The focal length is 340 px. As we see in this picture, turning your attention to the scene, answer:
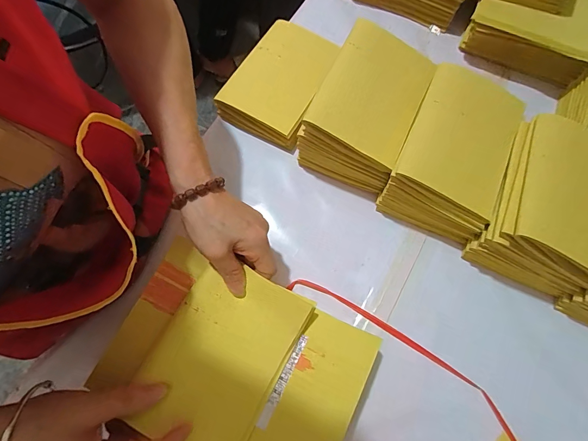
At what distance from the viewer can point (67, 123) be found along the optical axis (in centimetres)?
19.9

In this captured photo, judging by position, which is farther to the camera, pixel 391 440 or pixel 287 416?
pixel 391 440

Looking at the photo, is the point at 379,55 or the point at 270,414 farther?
the point at 379,55

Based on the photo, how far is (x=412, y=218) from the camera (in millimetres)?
418

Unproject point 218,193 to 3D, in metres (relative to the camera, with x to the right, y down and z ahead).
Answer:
(-0.066, -0.024, 0.299)

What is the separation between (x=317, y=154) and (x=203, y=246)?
195 millimetres

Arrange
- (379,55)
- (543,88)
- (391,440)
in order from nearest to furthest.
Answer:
(391,440) < (379,55) < (543,88)

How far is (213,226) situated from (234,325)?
0.321 feet

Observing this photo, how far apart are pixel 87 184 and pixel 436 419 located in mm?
411

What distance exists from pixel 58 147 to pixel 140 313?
0.590 feet

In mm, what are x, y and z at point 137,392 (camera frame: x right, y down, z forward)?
(-126, 138, 274)

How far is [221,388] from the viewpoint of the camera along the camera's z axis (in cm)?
29.7

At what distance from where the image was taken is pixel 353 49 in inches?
15.84

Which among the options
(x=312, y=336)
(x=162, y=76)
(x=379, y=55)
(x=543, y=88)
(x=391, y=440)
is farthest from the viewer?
(x=543, y=88)

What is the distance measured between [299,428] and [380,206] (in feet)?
0.85

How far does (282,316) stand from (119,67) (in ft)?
0.89

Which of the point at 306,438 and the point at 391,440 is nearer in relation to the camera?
the point at 306,438

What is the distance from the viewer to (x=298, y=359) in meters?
0.32

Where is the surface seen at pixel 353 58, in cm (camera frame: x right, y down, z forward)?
(7.1, -19.3, 40.6)

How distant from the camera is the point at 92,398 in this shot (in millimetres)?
258

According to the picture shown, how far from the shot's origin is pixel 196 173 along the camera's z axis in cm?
29.3

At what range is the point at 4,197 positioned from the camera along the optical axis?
189 millimetres

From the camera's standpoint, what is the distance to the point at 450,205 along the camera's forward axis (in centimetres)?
35.9
